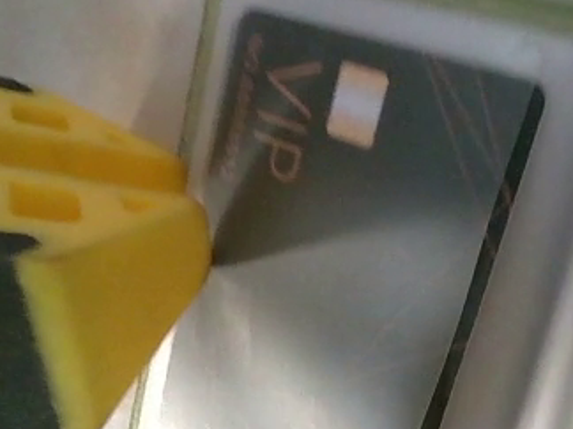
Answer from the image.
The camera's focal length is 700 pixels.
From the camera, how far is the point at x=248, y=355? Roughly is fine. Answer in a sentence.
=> The z-distance from the camera to the point at x=248, y=355 is 12 cm.
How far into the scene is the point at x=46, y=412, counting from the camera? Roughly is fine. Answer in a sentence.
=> The distance between the camera and the point at x=46, y=412 comes out to 10 cm.
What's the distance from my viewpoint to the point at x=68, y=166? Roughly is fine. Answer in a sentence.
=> Seen from the camera, the point at x=68, y=166 lies at a depth of 12 cm.
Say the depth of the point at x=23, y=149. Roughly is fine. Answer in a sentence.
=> The distance between the lens and the point at x=23, y=149 is 12 cm.
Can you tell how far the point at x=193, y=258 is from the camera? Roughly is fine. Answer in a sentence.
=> The camera is separated from the point at x=193, y=258 by 12 cm.
